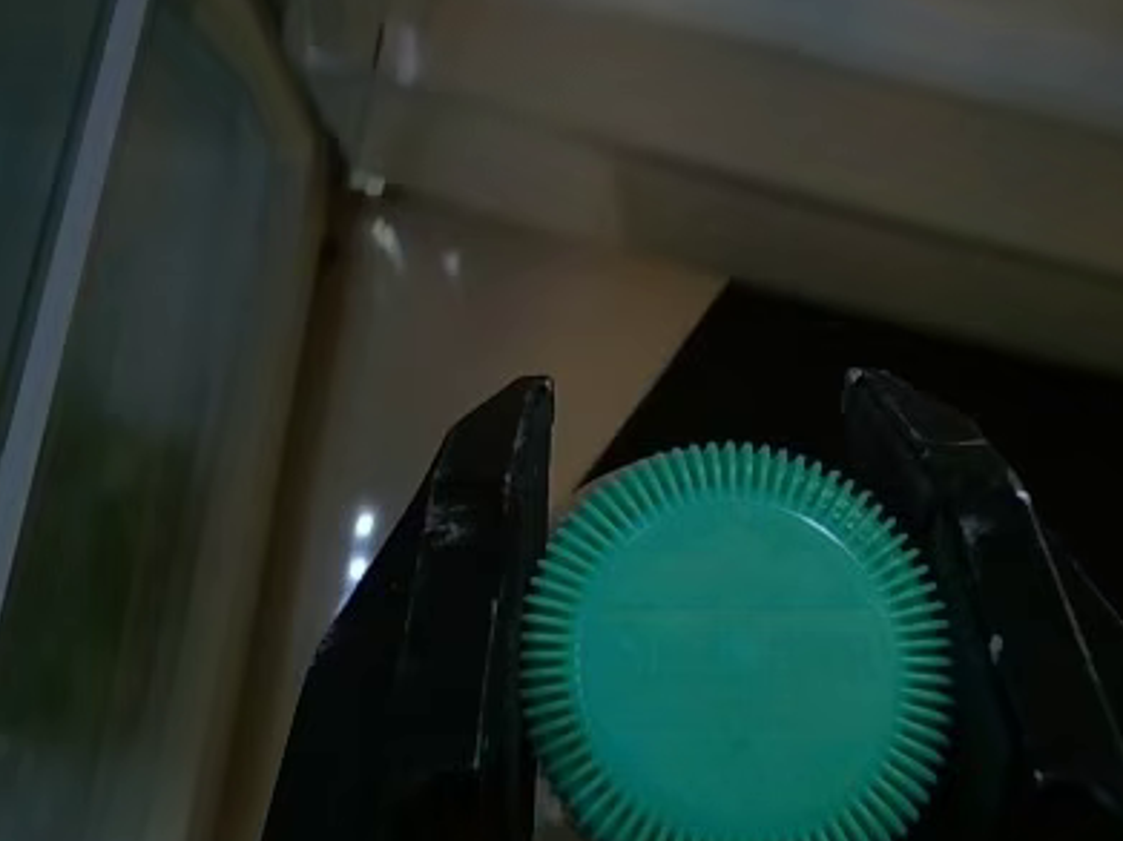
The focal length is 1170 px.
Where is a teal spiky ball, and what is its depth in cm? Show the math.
Position in the image: (739, 670)
Edges: (524, 675), (949, 675)
Span in pixels = 949 - 524 = 425 px
Actual span ≈ 2.8 cm
Distance = focal length * actual span / span in pixels = 1170 * 2.8 / 425 = 7.7 cm
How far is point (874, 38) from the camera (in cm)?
41.8
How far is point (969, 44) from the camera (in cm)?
41.8
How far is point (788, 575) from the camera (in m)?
0.079
